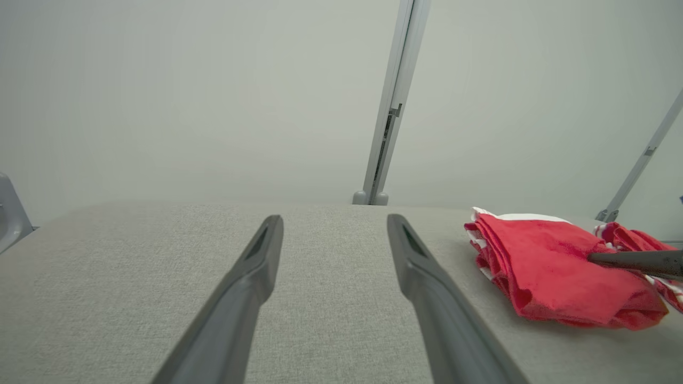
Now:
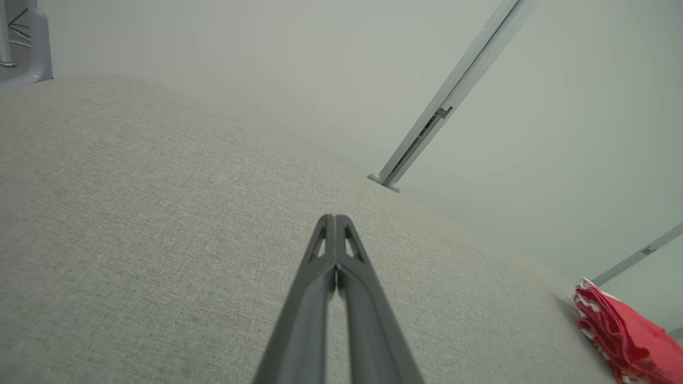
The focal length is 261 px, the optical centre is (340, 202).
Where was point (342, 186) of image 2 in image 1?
[320, 227]
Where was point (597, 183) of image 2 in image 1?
[571, 111]
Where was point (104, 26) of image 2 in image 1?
[62, 163]
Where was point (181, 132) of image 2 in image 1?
[147, 244]
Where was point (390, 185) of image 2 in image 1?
[377, 196]
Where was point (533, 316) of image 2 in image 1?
hidden
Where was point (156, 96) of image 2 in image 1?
[118, 217]
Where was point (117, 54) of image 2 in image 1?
[82, 182]
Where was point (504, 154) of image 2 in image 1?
[470, 123]
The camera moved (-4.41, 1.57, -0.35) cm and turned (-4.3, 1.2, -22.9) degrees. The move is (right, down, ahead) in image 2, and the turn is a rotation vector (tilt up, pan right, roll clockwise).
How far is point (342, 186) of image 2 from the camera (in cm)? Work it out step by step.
Same point in image 1: (320, 227)
Lens distortion: small
With the camera's turn undone = (320, 227) rotated by (4.3, -1.2, 22.9) degrees = (310, 197)
Parallax in x = 310 - 342 = -32 px
Pixels from centre = 310 - 340 = -30 px
Depth = (focal length * move right - pixels from centre * move ahead) / parallax = (261 * (-4.41) - (-30) * (-0.35)) / (-32) = (-1151.01 - 10.5) / (-32) = -1161.51 / (-32) = 36.3 cm
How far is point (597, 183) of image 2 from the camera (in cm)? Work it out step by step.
Same point in image 1: (571, 111)
Lens distortion: too large to triangulate
Depth by eye ≈ 77.9 cm
